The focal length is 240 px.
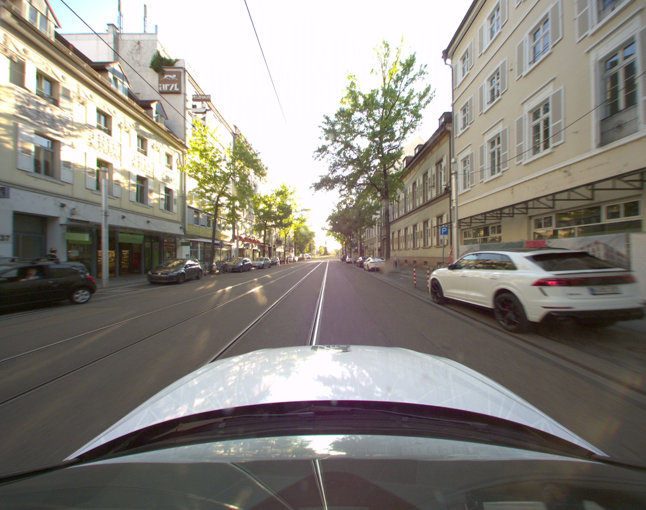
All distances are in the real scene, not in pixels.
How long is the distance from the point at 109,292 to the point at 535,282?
49.2 ft

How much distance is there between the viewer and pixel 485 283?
5.61 m

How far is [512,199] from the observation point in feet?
39.1

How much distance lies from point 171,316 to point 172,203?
19147mm

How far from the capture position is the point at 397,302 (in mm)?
7886

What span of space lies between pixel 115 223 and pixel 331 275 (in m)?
14.7

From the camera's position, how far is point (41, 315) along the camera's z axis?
21.6ft

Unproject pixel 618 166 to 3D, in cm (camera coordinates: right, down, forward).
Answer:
(910, -269, 755)

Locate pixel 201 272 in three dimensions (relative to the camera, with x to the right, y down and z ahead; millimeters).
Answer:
(-9041, 1358, 17418)

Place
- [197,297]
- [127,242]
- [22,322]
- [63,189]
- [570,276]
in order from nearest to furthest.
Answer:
[570,276]
[22,322]
[197,297]
[63,189]
[127,242]

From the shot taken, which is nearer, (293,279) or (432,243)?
(293,279)

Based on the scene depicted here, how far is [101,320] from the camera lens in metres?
5.83

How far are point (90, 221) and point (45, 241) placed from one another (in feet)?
7.19

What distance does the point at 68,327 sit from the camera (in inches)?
208

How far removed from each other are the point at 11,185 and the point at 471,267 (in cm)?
1824

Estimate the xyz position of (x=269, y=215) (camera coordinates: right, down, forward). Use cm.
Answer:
(-818, -533, 3403)

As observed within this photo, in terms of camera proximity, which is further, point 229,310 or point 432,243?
point 432,243

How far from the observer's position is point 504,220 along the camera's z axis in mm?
12439

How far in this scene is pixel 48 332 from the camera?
4.94 m

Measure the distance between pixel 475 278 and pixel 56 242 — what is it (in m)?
18.8

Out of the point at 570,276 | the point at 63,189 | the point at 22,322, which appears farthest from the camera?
the point at 63,189

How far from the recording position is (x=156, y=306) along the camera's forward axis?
746 centimetres

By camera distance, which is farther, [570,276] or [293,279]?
[293,279]
